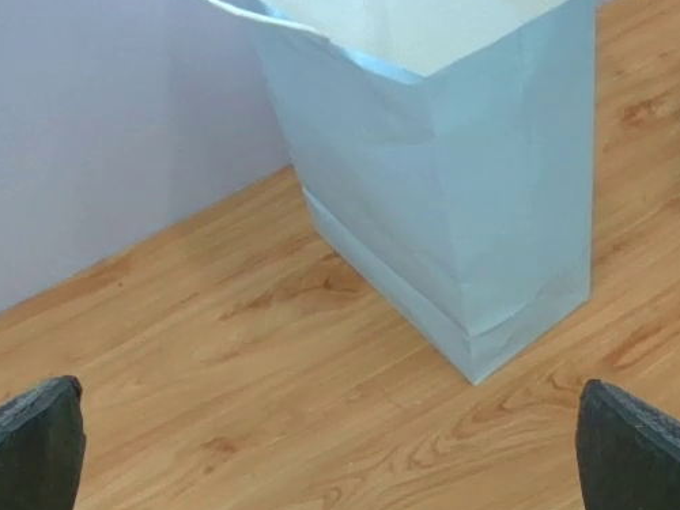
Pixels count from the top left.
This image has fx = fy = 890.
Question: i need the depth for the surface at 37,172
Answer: About 706 millimeters.

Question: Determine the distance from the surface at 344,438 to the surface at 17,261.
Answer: About 330 millimeters.

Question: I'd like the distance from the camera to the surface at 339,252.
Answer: About 725 millimeters.

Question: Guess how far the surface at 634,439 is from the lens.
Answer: About 120 millimeters.

